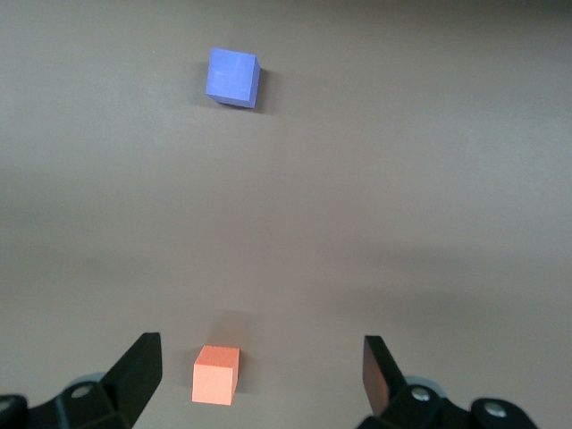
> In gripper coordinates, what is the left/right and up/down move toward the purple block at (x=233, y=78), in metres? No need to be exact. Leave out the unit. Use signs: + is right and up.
(-0.06, 0.21)
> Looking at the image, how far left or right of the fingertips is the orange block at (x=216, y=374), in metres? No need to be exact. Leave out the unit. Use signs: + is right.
-0.10
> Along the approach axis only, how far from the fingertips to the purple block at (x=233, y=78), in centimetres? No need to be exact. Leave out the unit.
32
